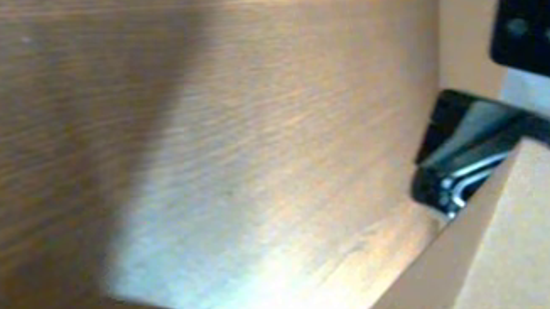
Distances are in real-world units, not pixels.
> Compute the norm of the vector from the point at (243, 137) to the point at (493, 29). Roughly is fine.
It comes to 174 mm.
> Compute the norm of the vector from the point at (545, 7) to the point at (512, 129). Roughly is fine.
It comes to 57 mm.
> Compute the norm of the vector from the point at (420, 181) to the point at (149, 210). Roughly is fine.
It comes to 146 mm.
> How much more distant than the point at (545, 7) is the point at (243, 137)? Roughly is fine.
Estimated 123 mm.
> Please verify whether the lens is less than 380 mm from the point at (512, 129).
Yes.
> What's the camera depth reading for the point at (420, 181)? Roughly is fine.
The depth is 248 mm.
